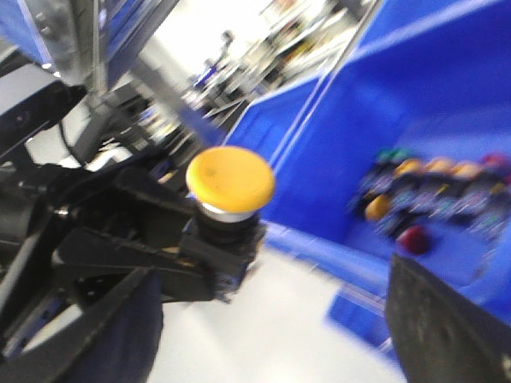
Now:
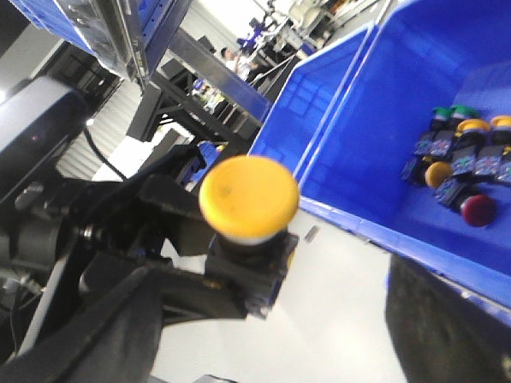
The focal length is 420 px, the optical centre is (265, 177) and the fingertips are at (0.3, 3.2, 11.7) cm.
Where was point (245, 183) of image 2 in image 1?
[228, 166]
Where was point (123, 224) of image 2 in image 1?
[94, 210]
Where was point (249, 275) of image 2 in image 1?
[221, 255]
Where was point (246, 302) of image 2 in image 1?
[215, 285]
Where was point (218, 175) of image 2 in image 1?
[204, 159]
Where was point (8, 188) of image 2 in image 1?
out of view
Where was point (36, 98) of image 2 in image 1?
[21, 81]
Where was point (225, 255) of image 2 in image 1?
[200, 235]
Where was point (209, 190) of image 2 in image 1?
[196, 170]
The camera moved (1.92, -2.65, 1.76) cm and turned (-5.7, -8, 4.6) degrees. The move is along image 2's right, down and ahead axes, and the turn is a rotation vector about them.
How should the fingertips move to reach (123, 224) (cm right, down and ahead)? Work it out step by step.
Same point in image 1: (94, 210)
Lens distortion: small
Corrected for the turn = (94, 210) rotated by (5.7, 8, -4.6) degrees = (161, 178)
Shift in y = 178 - 224 = -46 px
Pixels from centre = 178 - 177 = 1 px
Depth = (focal length × move down - pixels from centre × move ahead) / shift = (420 × (-2.65) - 1 × 1.76) / (-46) = (-1113 - 1.76) / (-46) = -1114.76 / (-46) = 24.2 cm
Right of the camera = (x - centre x) × depth / focal length = (123 - 265) × 24.2 / 420 = -8.2 cm
Down from the camera = (y - centre y) × depth / focal length = (224 - 177) × 24.2 / 420 = 2.7 cm
From the fingertips = (right, down, depth) - fingertips = (-8.2, 2.7, 24.2) - (0.3, 3.2, 11.7) = (-8.5, -0.5, 12.5) cm
Is that point where the fingertips would close? no
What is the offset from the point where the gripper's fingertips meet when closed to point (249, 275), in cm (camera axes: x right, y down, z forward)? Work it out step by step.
Same point in image 1: (221, 255)
Lens distortion: small
Corrected for the turn = (221, 255) rotated by (5.7, 8, -4.6) degrees = (285, 213)
Shift in y = 213 - 275 = -62 px
Pixels from centre = 213 - 177 = 36 px
Depth = (focal length × move down - pixels from centre × move ahead) / shift = (420 × (-2.65) - 36 × 1.76) / (-62) = (-1113 - 63.36) / (-62) = -1176.36 / (-62) = 19.0 cm
Right of the camera = (x - centre x) × depth / focal length = (249 - 265) × 19.0 / 420 = -0.7 cm
Down from the camera = (y - centre y) × depth / focal length = (275 - 177) × 19.0 / 420 = 4.4 cm
From the fingertips = (right, down, depth) - fingertips = (-0.7, 4.4, 19.0) - (0.3, 3.2, 11.7) = (-1.0, 1.2, 7.3) cm
Is that point where the fingertips would close? no
